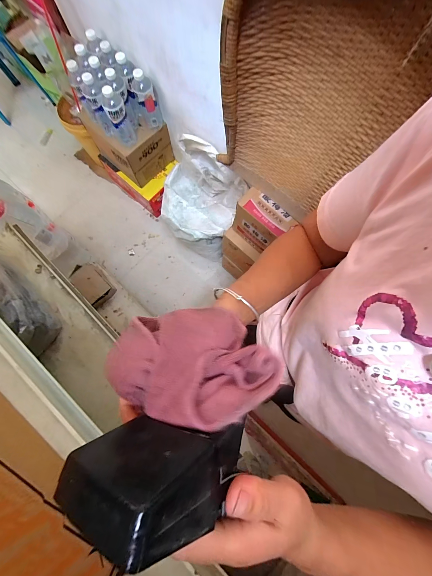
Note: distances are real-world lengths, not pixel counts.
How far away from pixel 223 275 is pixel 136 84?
97.8 cm

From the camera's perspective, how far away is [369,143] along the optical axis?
20.53 inches

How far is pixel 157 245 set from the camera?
1.51m

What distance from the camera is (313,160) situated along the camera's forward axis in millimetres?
630

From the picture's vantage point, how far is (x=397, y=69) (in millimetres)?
412

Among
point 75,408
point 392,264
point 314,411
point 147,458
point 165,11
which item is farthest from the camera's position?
point 165,11

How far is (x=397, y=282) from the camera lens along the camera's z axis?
0.610 ft

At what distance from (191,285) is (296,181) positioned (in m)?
0.89

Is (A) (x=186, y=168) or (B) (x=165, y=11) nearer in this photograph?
(B) (x=165, y=11)

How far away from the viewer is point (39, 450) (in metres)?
0.31

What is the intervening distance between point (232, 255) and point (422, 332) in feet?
3.23

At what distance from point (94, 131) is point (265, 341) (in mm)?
1335

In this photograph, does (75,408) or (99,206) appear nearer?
(75,408)

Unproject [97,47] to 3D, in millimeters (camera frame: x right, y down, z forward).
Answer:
(-492, -998, 973)

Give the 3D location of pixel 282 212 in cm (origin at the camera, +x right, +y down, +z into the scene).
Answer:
(22.8, -26.0, 80.4)

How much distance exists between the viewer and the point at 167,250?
150.7 centimetres

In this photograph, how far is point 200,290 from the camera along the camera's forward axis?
1435 millimetres

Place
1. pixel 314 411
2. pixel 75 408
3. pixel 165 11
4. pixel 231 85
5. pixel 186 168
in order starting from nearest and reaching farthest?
pixel 314 411 → pixel 75 408 → pixel 231 85 → pixel 165 11 → pixel 186 168

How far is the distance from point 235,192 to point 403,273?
1002mm

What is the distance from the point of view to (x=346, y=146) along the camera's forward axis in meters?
0.56

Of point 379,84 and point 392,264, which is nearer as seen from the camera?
point 392,264

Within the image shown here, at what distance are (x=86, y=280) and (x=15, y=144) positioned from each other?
1230mm

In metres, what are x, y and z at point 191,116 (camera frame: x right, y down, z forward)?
(-0.112, -0.788, 1.076)
